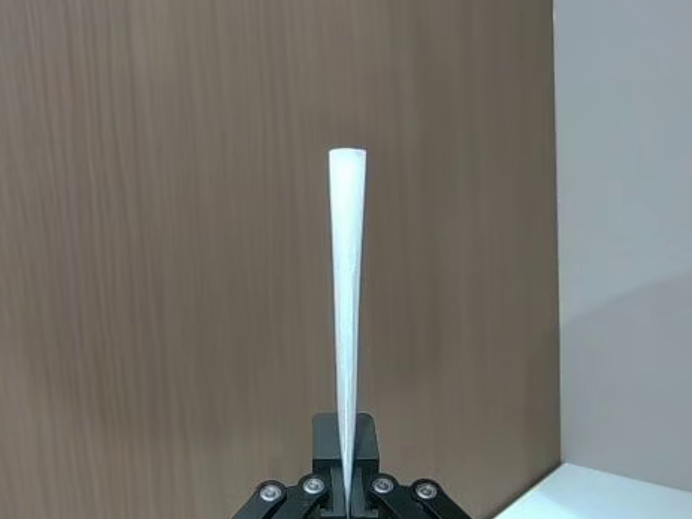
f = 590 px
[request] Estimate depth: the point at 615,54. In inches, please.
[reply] 25.8 inches
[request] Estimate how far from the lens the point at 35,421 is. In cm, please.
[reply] 29.0 centimeters
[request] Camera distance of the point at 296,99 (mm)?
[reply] 419 millimeters
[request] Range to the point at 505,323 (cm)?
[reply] 65.4 centimeters
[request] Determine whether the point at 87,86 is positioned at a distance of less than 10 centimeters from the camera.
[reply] no
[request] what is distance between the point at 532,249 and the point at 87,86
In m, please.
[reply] 0.528 meters
